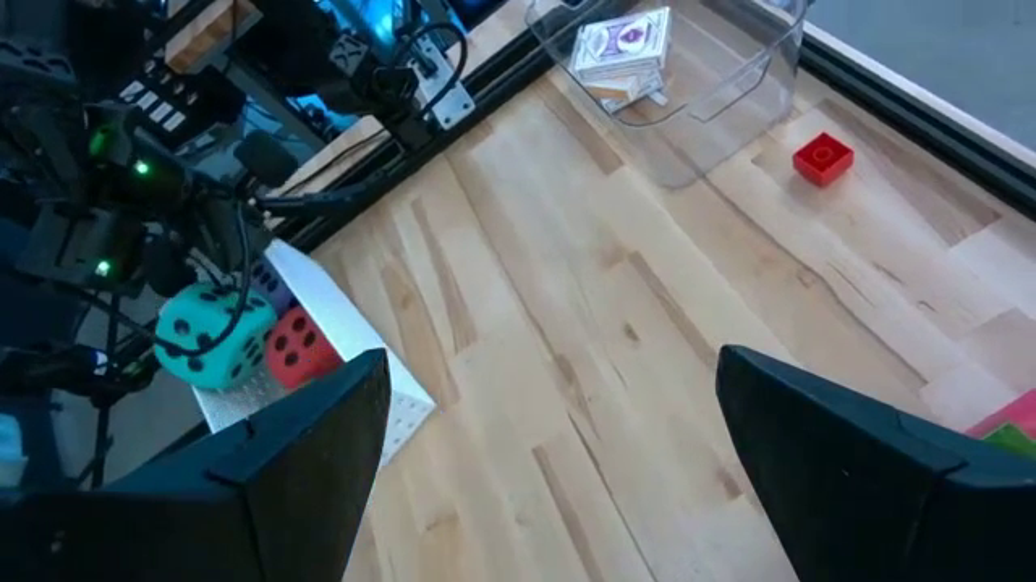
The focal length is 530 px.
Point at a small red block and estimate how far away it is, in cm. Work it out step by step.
Pixel: (821, 160)
Endpoints: (808, 144), (838, 175)
Size in the image = sqrt((838 - 808)^2 + (175 - 144)^2) = 43 px
Actual size ≈ 3.6 cm
Depth = focal length * actual size / size in the image = 530 * 3.6 / 43 = 44.4 cm
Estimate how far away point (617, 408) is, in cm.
44.2
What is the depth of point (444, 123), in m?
0.677
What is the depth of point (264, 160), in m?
0.509
